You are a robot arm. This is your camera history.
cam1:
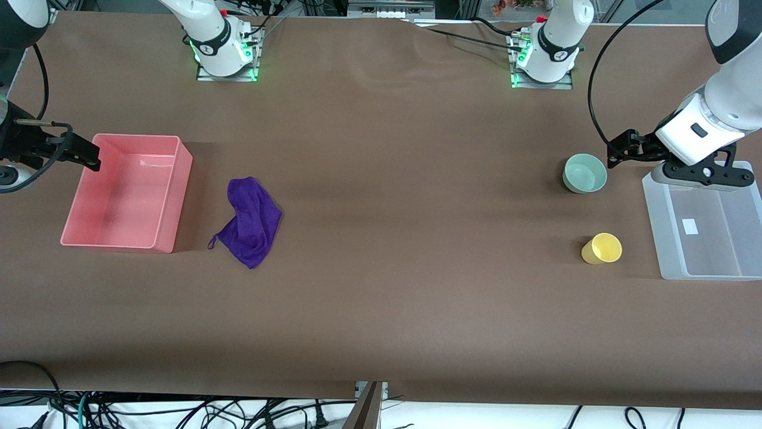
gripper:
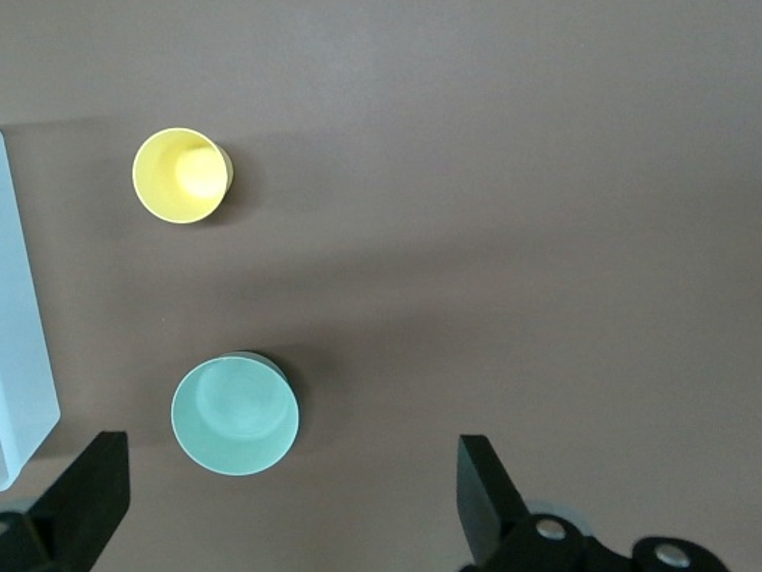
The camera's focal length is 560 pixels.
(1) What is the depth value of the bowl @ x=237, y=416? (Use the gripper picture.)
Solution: 21.8 inches
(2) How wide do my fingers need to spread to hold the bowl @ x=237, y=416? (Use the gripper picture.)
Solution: 4.6 inches
